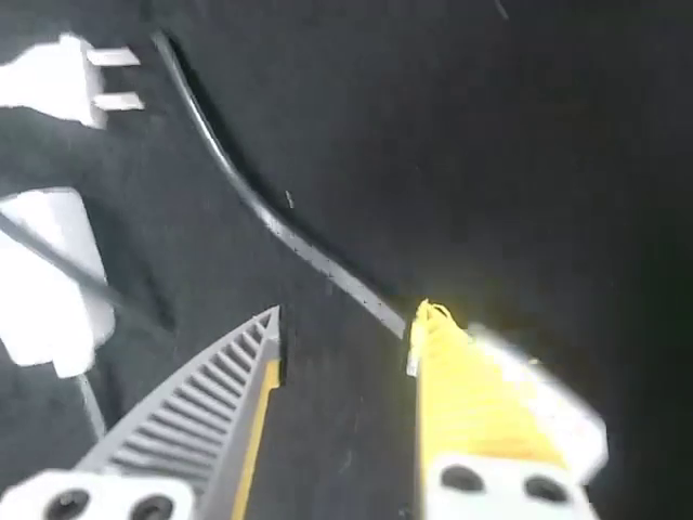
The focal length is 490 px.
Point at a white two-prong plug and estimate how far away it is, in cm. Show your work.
Pixel: (70, 78)
Edge pixels: (64, 119), (82, 38)
Apparent size = sqrt((82 - 64)**2 + (119 - 38)**2) = 83 px
True size ~ 2.5 cm
Depth = focal length * true size / apparent size = 490 * 2.5 / 83 = 14.8 cm
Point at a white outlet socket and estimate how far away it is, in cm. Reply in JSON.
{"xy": [43, 286], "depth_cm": 14.4}
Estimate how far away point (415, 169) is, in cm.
15.4
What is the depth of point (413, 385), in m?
0.165
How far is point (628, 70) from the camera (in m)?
0.147
